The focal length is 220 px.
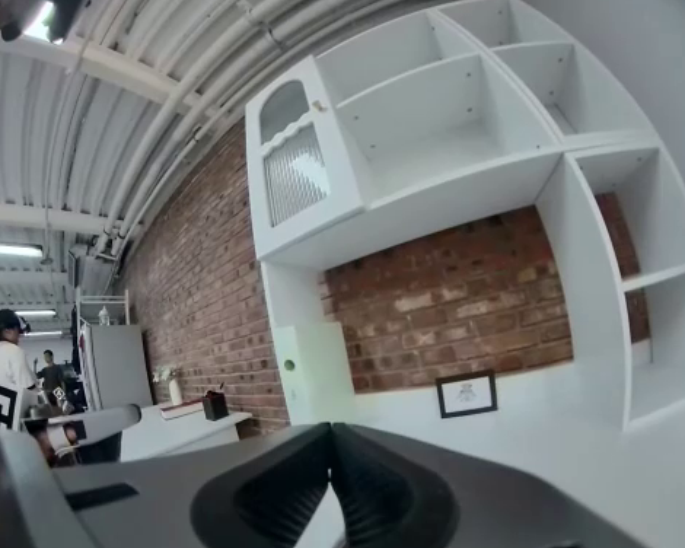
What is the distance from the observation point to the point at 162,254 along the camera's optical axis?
1.662 m

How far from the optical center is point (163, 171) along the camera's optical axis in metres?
1.445

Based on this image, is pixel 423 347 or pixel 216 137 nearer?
pixel 423 347

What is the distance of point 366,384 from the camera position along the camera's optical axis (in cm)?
69.0

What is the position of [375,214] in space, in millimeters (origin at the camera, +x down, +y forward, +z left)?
(-124, 460, -68)

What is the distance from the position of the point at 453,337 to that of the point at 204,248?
143.0 cm

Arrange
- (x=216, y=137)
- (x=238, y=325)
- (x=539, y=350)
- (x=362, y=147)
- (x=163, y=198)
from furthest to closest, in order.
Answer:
(x=163, y=198), (x=216, y=137), (x=238, y=325), (x=362, y=147), (x=539, y=350)

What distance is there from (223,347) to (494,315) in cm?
124.7

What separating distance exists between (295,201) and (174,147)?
61.31 inches

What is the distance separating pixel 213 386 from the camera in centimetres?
108.6

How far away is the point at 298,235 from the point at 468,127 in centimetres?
62.3

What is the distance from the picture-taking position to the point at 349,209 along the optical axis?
0.438 m

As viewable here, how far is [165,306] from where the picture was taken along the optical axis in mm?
1512

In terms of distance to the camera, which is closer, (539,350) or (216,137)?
(539,350)

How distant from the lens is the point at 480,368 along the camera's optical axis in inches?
21.45

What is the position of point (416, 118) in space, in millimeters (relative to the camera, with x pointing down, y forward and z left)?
(-461, 583, -212)

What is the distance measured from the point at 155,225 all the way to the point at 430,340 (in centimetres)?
265.0

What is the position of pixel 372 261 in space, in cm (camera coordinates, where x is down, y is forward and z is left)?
(-4.3, 74.9, -10.1)

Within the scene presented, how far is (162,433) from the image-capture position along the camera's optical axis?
2.092ft

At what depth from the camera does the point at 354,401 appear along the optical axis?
23.41 inches

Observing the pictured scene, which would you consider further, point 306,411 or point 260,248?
point 260,248

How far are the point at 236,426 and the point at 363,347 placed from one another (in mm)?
921

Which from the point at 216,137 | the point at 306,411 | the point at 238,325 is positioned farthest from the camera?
the point at 216,137
